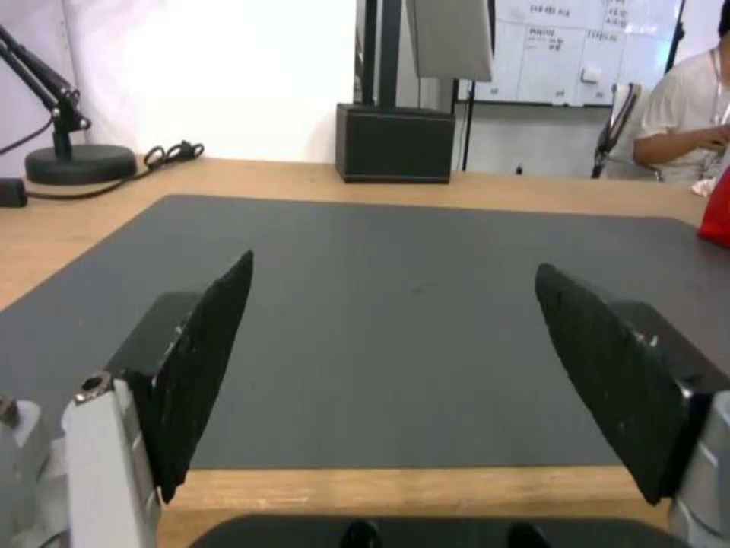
Depth-wise, of the spot at 657,169 and the spot at 297,164, the nearer is the spot at 297,164.
Between the large dark grey mat at 396,304 and the spot at 430,124, the lens is nearest to the large dark grey mat at 396,304.
Seen from the camera, the spot at 30,318 lies further off than the spot at 335,450 by about 67 millimeters.
From where the picture was taken, the spot at 461,295 is about 338 millimeters away.
The z-distance from the camera to the spot at 72,438 is 67 millimeters.
